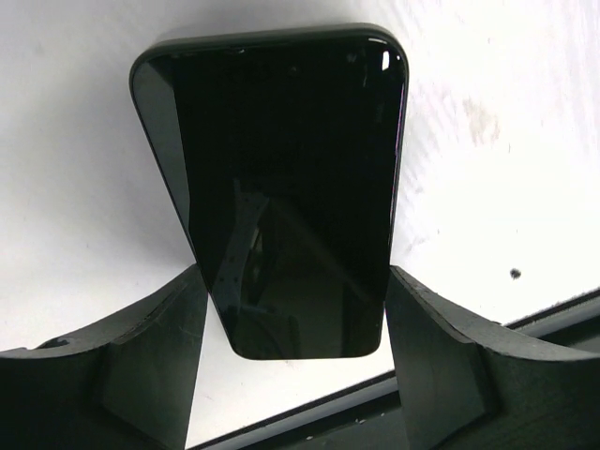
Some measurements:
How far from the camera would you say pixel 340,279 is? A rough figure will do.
14 centimetres.
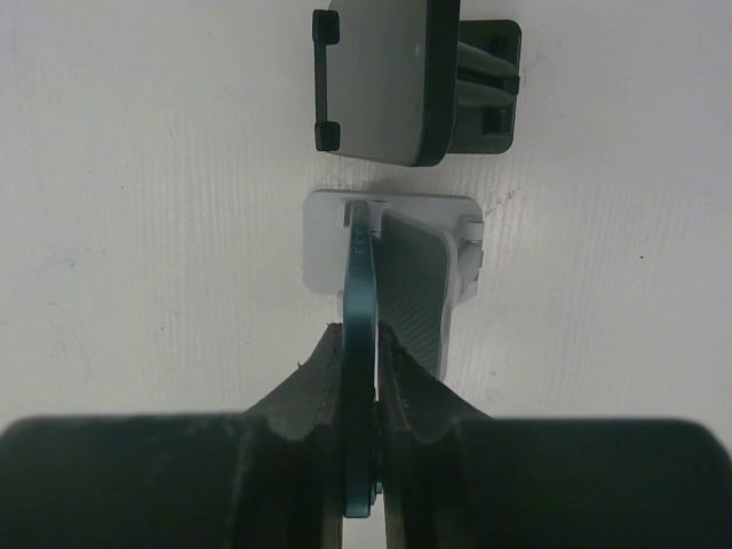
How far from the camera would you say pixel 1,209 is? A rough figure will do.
31 centimetres.
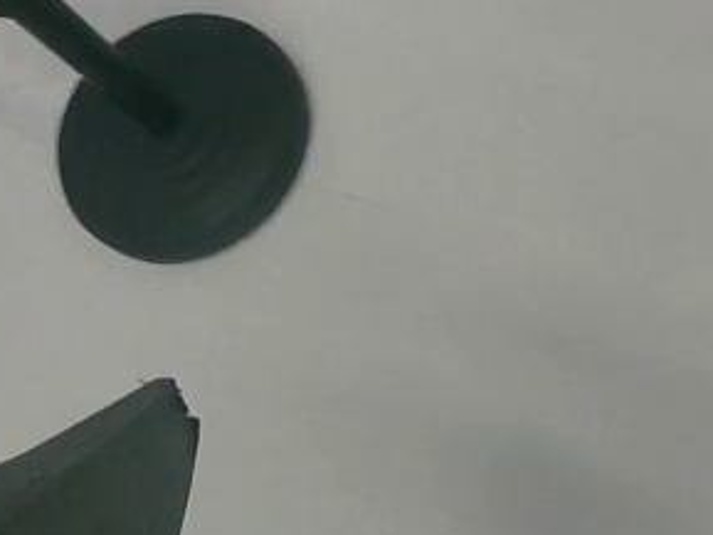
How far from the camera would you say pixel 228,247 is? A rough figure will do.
41 centimetres.
